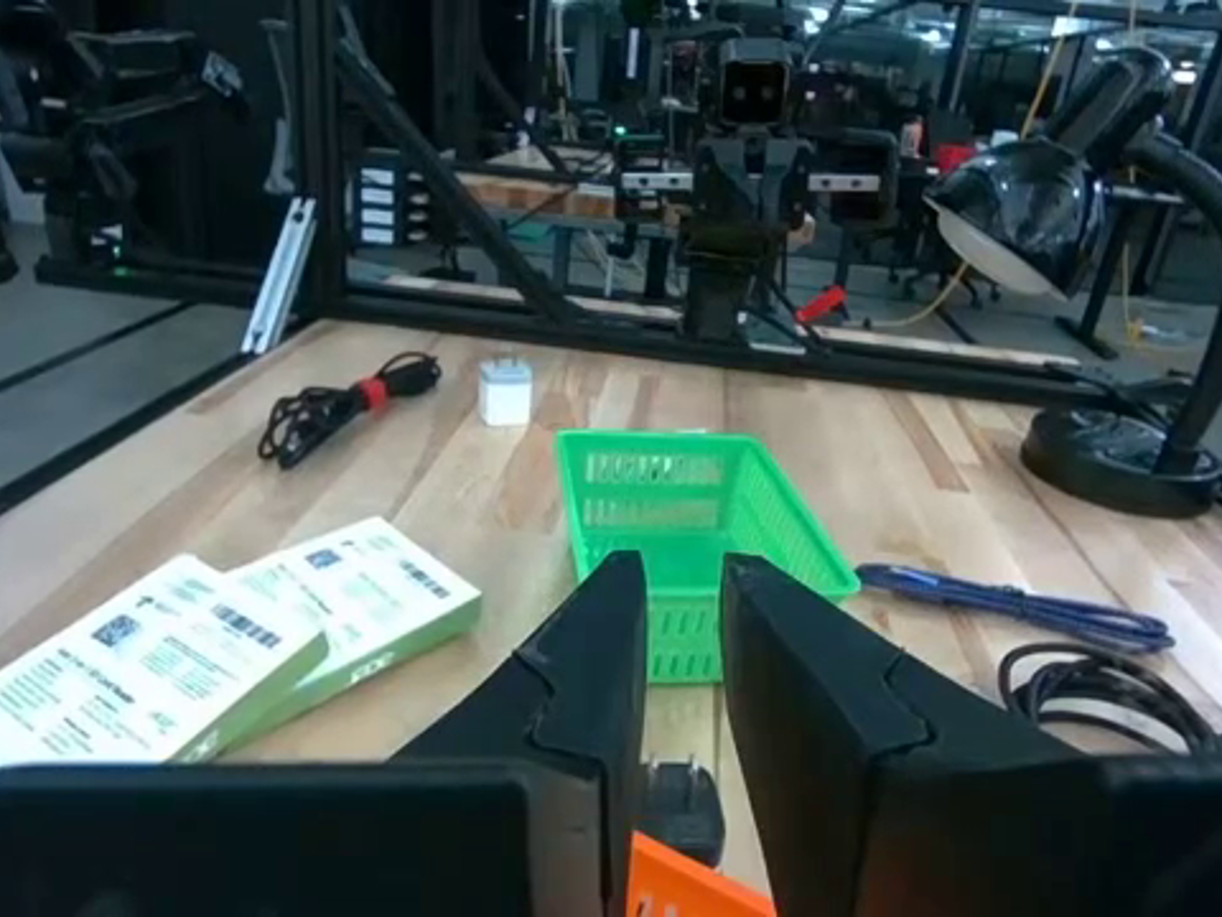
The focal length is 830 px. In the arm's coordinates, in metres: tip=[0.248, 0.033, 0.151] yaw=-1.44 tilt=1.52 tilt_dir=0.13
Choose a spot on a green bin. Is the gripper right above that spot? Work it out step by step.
Green bin: pixel (683, 497)
Where the gripper would land: below the image
Error right in the image ≈ 0.033 m
Error up in the image ≈ 0.317 m
Image right, in the arm's axes = (cos(yaw), sin(yaw)) = (cos(-1.44), sin(-1.44)) = (0.130, -0.991)
Image up, in the arm's axes = (-sin(yaw), cos(yaw)) = (0.991, 0.130)
Move = error right · image right + error up · image up = 0.033 · (0.130, -0.991) + 0.317 · (0.991, 0.130) = (0.318, 0.009) m
Target = tip + move = (0.248, 0.033) + (0.318, 0.009) = (0.566, 0.042) m
Distance to move = √(0.318² + 0.009²) = 0.318 m
Lined up (within 0.02 m)? 0.318 ≥ 0.02, so no
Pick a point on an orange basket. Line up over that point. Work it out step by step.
Orange basket: pixel (660, 882)
Where the gripper would land: below the image
Error right in the image ≈ 0.007 m
Error up in the image ≈ 0.050 m
Image right, in the arm's axes = (cos(yaw), sin(yaw)) = (cos(-1.44), sin(-1.44)) = (0.130, -0.991)
Image up, in the arm's axes = (-sin(yaw), cos(yaw)) = (0.991, 0.130)
Move = error right · image right + error up · image up = 0.007 · (0.130, -0.991) + 0.050 · (0.991, 0.130) = (0.050, 0.000) m
Target = tip + move = (0.248, 0.033) + (0.050, 0.000) = (0.298, 0.033) m
Distance to move = √(0.050² + 0.000²) = 0.050 m
Lined up already (within 0.02 m)? 0.050 ≥ 0.02, so no
